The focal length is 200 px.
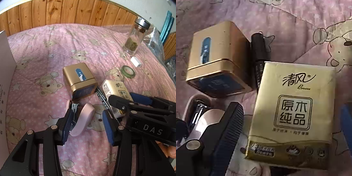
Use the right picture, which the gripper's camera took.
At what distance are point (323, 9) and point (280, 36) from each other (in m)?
0.05

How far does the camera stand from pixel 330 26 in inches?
6.98

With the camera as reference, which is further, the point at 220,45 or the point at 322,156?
the point at 220,45

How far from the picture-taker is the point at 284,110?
0.13 metres

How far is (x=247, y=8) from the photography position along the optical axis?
0.23 m

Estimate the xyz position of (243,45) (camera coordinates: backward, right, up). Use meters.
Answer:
(-0.180, -0.020, 0.038)

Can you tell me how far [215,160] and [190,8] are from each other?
27.8 cm

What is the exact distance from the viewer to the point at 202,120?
16.6 cm

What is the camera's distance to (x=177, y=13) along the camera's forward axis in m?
0.30

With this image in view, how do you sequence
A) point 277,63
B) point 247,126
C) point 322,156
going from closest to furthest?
point 322,156, point 277,63, point 247,126

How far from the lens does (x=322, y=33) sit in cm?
17.8

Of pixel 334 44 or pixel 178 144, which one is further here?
pixel 178 144

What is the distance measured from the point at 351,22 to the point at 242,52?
10.7cm

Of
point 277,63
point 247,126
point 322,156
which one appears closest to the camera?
point 322,156

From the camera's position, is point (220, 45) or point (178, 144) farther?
point (178, 144)

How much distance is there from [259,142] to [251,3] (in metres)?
0.18

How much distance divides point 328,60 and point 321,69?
0.03 m

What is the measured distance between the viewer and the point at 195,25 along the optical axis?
0.866 feet

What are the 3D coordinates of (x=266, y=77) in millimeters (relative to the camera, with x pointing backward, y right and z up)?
(-144, 2, 8)

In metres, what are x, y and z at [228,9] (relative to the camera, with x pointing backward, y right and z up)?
(-0.247, -0.049, 0.102)

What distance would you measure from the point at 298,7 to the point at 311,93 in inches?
4.55

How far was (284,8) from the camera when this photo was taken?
209 millimetres

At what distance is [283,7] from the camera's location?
0.21m
